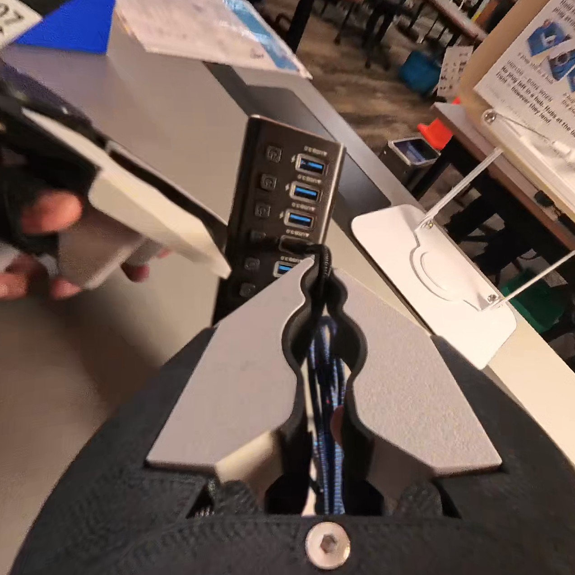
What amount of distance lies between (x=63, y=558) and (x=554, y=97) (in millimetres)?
482

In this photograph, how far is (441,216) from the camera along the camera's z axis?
8.167 feet

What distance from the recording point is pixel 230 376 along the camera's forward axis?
84 millimetres

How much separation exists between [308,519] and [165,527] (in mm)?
22

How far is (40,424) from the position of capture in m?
0.214

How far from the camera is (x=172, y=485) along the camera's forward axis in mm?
63

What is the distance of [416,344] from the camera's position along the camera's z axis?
90 mm

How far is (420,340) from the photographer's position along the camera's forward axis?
9.1 cm

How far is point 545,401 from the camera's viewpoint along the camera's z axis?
38.6 cm

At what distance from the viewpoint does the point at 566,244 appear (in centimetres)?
124.9

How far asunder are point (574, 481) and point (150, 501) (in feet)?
0.236

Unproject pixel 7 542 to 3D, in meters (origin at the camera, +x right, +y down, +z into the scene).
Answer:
(-0.127, 0.119, 0.181)

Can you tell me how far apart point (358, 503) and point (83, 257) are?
223 millimetres

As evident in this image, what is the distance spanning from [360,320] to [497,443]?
0.045 m

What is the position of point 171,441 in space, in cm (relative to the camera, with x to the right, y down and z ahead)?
(-2.1, 2.9, 7.0)

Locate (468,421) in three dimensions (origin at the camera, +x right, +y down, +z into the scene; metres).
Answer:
(0.037, 0.027, 0.069)

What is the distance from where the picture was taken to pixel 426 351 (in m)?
0.087
